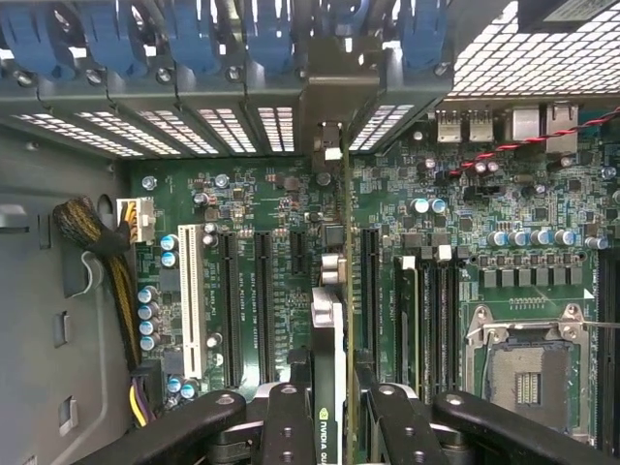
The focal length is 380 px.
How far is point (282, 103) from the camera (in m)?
0.124
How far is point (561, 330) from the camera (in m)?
0.224
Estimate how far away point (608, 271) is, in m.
0.224
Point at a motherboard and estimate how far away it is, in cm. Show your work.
Position in the image: (475, 265)
Edge pixels: (135, 249), (597, 287)
Span in the image = √((597 - 135)² + (287 - 249)²) = 464 px
True span ≈ 27.6 cm
Distance = focal length · true span / span in the image = 380 · 27.6 / 464 = 22.6 cm
